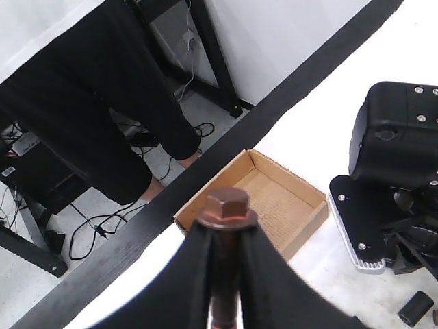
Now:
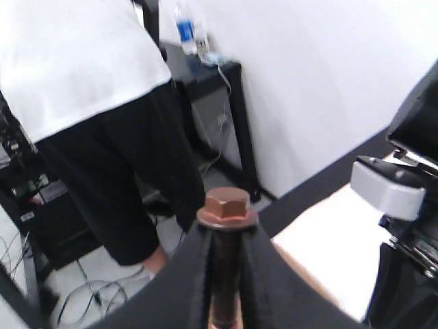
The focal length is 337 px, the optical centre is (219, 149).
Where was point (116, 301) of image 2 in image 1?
[120, 230]
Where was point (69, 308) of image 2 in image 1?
[77, 245]
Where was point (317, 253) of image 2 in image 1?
[298, 154]
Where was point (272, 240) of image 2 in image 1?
[253, 150]
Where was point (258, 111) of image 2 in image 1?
[224, 18]
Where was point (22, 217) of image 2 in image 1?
[3, 173]
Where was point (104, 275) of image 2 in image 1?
[102, 210]
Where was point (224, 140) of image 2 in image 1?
[194, 60]
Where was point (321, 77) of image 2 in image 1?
out of view
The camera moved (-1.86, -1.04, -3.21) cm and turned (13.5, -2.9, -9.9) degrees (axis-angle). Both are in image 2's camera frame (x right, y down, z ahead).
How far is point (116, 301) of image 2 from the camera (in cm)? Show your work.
Match in image 1: (120, 230)
Lens distortion: small
With the camera's turn undone = (120, 230) rotated by (-13.5, 2.9, 9.9) degrees = (110, 299)
Disparity in x = 110 - 116 = -6 px, too small to triangulate
Estimated depth ~ 148.9 cm
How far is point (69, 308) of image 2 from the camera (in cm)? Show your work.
Match in image 1: (77, 245)
Lens distortion: small
With the camera's turn undone = (77, 245) rotated by (-13.5, 2.9, 9.9) degrees = (62, 307)
Disparity in x = 62 - 69 = -7 px, too small to triangulate
Estimated depth ~ 152.5 cm
